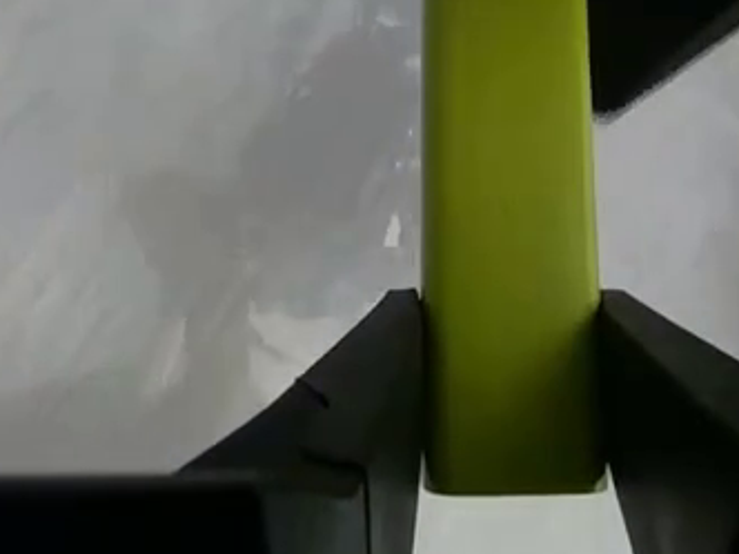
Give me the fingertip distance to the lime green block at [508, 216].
2.0 cm
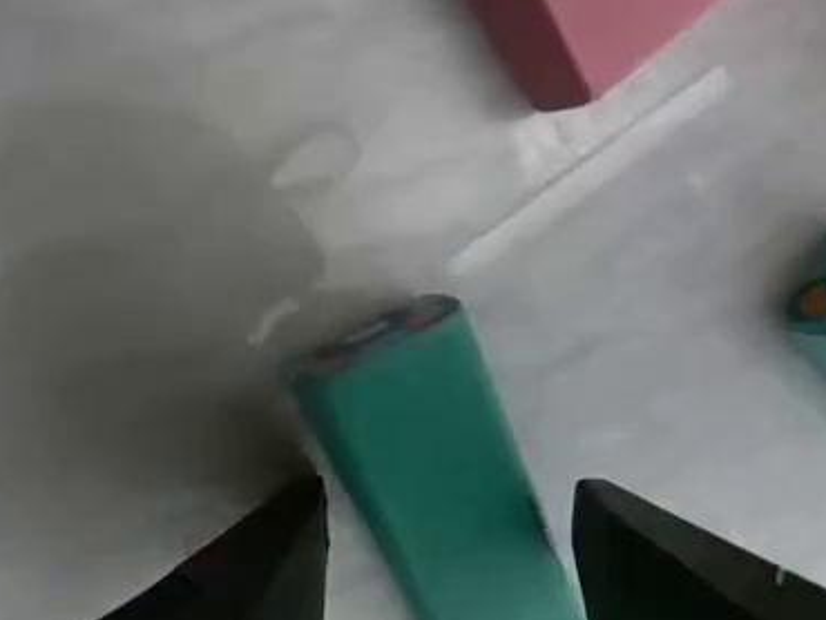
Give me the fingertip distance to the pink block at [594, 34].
7.0 cm
